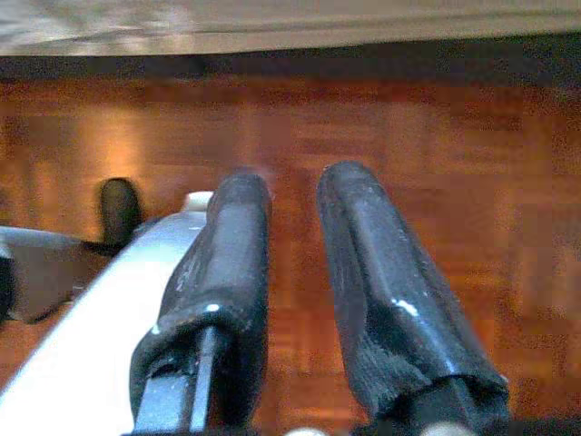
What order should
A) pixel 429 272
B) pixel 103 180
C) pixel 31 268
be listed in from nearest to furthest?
pixel 429 272 < pixel 31 268 < pixel 103 180

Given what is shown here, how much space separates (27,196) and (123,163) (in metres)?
0.188

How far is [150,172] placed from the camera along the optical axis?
0.670m

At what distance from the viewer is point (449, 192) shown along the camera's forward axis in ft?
2.343

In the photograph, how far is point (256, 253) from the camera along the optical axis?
0.062m

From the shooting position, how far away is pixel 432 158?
2.297 feet

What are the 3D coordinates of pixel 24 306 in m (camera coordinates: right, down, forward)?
(-0.236, 0.082, 0.324)

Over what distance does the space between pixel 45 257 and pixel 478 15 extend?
49.3 cm

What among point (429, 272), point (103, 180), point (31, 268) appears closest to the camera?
point (429, 272)

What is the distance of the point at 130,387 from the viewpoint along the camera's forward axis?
0.065 metres

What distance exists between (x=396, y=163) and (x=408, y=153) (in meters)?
0.028

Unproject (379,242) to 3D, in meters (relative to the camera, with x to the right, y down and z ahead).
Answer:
(0.015, 0.005, 0.062)

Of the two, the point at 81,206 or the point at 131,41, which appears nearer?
the point at 131,41

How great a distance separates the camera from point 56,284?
0.362 metres

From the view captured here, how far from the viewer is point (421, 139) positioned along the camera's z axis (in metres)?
0.693

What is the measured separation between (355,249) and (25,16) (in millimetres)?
436

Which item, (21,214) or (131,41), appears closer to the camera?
(131,41)

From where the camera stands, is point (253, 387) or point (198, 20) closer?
point (253, 387)

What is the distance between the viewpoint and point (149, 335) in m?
0.063

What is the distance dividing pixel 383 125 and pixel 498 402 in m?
0.667

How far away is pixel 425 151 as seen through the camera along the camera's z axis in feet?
2.285

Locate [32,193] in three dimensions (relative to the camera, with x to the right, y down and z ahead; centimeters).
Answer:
(-47.3, -3.9, 66.5)

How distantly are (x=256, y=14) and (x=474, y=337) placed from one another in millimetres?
371
